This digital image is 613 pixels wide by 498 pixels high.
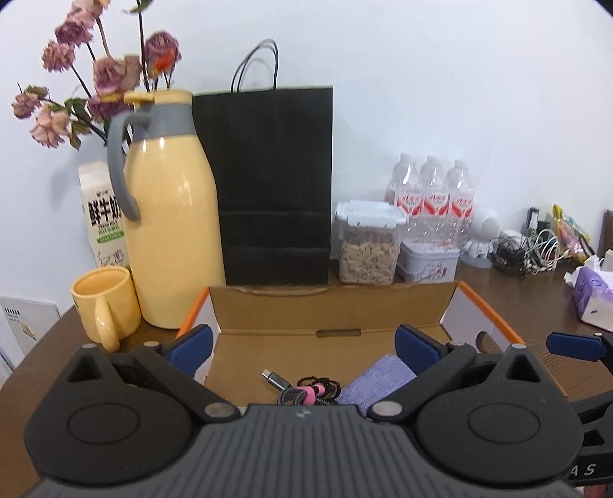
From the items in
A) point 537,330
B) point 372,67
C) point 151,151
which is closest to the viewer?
point 151,151

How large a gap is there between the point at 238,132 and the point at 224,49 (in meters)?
0.22

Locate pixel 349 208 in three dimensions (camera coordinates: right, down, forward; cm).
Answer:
(7.8, -8.2, 49.2)

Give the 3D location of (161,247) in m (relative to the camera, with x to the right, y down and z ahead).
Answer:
(-0.175, -0.010, 0.320)

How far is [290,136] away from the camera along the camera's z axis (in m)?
0.42

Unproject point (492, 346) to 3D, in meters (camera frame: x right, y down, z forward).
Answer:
(0.209, 0.102, 0.257)

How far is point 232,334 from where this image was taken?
353 millimetres

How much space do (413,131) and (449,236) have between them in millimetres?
232

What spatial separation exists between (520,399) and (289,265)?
0.45 metres

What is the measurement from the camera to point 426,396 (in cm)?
6.4

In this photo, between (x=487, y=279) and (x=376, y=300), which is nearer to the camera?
(x=376, y=300)

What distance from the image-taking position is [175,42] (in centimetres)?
29.4

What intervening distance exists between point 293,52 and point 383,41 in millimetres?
187

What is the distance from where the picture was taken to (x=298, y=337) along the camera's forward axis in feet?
1.17

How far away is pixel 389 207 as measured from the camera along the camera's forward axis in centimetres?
51.1

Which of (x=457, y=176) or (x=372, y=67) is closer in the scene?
(x=372, y=67)

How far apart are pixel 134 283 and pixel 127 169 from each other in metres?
0.16

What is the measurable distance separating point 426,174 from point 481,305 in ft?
1.11

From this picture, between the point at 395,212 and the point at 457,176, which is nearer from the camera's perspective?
the point at 395,212

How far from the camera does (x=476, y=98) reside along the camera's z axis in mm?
490

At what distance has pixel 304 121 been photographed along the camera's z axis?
40.5 centimetres

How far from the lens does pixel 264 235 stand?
0.47 m

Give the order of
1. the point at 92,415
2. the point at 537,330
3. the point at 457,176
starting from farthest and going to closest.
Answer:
the point at 457,176, the point at 537,330, the point at 92,415
